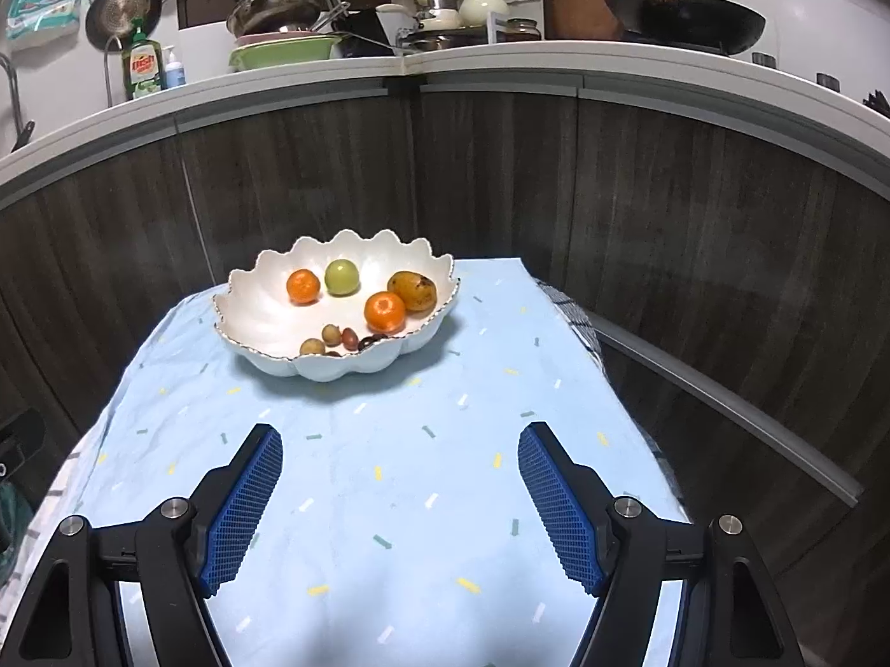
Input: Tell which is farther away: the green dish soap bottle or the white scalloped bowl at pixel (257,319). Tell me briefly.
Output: Probably the green dish soap bottle.
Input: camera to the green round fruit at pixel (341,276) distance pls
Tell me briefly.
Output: Somewhere near 0.503 metres.
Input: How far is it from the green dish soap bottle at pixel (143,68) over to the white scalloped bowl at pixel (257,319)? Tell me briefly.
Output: Around 0.808 metres.
